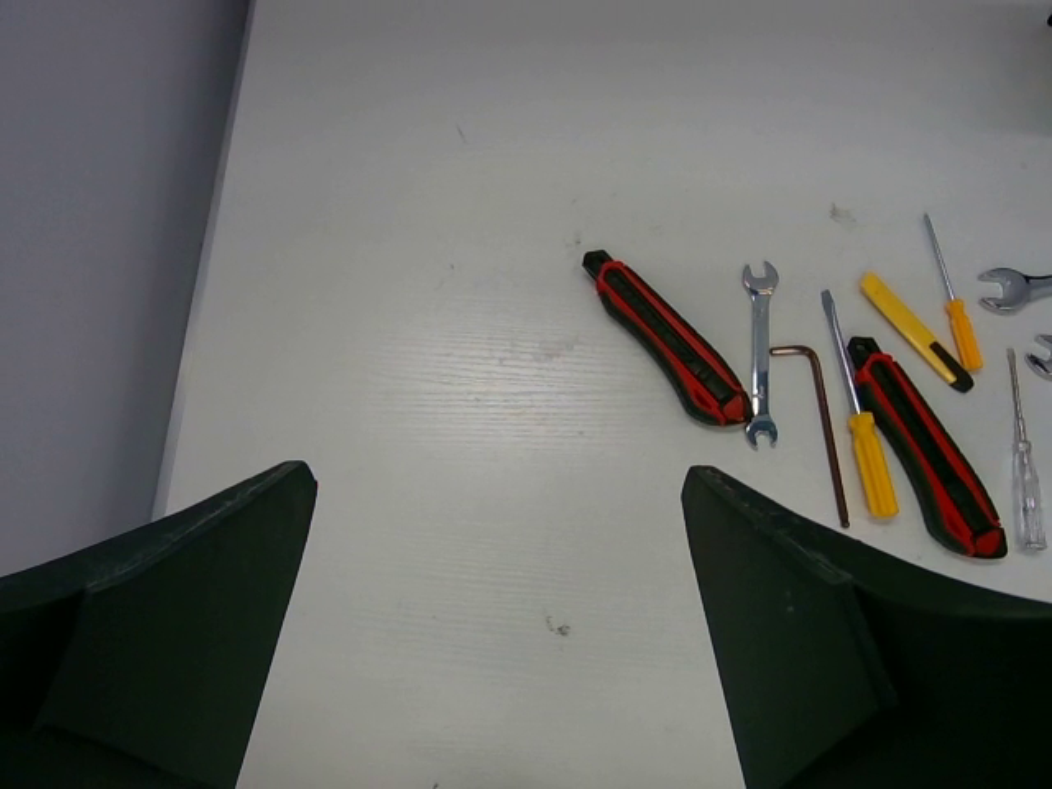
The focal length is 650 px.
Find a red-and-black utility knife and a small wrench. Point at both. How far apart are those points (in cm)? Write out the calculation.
Red-and-black utility knife: pixel (714, 398), depth ≈ 42.2 cm
Small wrench: pixel (1021, 288), depth ≈ 43.8 cm
Gap in the image plane ≈ 23.2 cm
Depth gap = 43.8 - 42.2 = 1.6 cm
Distance = sqrt(gap in the image plane^2 + depth gap^2) = sqrt(23.2^2 + 1.6^2) = 23.3 cm
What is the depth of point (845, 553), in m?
0.091
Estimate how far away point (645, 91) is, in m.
0.506
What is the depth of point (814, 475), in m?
0.423
